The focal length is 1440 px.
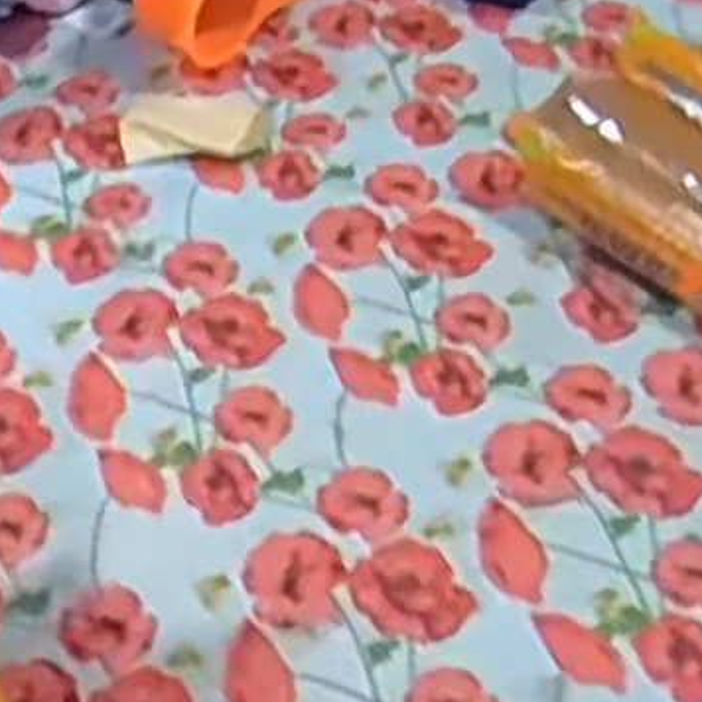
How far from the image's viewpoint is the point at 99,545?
66.1cm

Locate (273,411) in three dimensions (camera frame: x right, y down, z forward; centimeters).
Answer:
(-3.9, 3.0, 71.7)

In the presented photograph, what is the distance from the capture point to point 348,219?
81.3cm

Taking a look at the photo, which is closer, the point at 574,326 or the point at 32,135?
the point at 574,326

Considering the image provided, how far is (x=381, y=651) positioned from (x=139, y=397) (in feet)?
0.58

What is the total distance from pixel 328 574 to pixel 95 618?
10.5 cm

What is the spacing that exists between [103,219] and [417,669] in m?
0.32

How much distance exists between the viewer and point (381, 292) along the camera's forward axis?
776 mm

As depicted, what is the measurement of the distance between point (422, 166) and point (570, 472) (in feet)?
0.73

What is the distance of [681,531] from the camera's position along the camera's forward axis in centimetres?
68.6

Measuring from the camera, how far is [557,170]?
2.625 ft

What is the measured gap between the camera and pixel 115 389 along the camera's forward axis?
0.72m

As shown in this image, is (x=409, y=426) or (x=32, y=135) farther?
(x=32, y=135)

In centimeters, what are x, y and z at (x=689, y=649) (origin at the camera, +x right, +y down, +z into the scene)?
(14.3, 12.6, 64.8)

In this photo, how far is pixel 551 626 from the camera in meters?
0.65

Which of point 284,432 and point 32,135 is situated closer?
point 284,432

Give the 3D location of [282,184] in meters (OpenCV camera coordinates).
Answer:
(-0.040, -0.097, 0.836)

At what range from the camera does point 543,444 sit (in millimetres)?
717

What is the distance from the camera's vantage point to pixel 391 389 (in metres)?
0.73

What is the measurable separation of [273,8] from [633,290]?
1.018ft

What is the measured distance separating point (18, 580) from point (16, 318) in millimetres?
162
